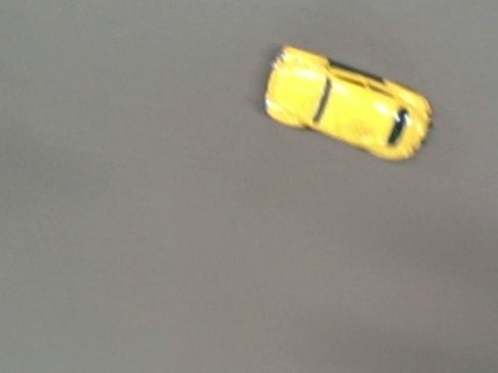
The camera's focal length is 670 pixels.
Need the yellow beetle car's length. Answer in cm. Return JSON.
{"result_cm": 10.5}
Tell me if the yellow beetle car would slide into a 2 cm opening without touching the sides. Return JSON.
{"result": false}
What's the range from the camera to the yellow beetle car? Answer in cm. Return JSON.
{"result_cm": 41.5}
